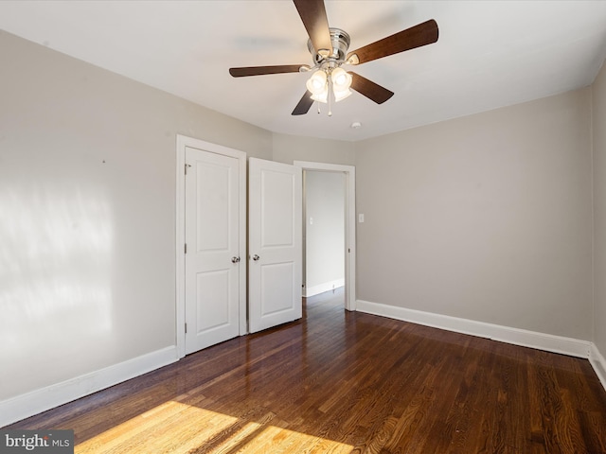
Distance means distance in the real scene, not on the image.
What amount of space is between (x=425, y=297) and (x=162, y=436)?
3.08m

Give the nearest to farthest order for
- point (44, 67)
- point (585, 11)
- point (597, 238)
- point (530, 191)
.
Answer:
point (585, 11) → point (44, 67) → point (597, 238) → point (530, 191)

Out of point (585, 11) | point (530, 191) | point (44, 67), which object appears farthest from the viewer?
point (530, 191)

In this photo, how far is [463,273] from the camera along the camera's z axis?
328cm

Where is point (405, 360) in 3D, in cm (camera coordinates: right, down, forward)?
(97, 126, 264)

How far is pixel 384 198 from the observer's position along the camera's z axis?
3932mm

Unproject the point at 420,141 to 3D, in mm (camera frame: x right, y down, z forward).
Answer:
(1507, -1096, 3582)

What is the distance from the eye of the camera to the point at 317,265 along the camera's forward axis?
526 centimetres

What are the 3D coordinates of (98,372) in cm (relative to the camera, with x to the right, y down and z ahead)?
(-159, 113, 218)

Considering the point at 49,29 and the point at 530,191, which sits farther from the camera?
the point at 530,191

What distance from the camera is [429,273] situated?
11.6 feet

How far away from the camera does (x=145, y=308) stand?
8.11ft

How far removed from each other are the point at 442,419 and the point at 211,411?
153 cm

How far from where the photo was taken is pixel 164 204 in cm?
261

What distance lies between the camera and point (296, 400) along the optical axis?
203cm

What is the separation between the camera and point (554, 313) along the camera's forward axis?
2.76 metres

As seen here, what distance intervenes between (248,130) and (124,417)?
9.61 ft

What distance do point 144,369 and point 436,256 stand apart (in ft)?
10.9

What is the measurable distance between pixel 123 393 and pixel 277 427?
49.9 inches

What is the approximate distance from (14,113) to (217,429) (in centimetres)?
243

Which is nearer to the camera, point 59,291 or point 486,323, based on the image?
point 59,291

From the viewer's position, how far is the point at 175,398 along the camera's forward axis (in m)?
2.06

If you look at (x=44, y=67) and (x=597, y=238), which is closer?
(x=44, y=67)
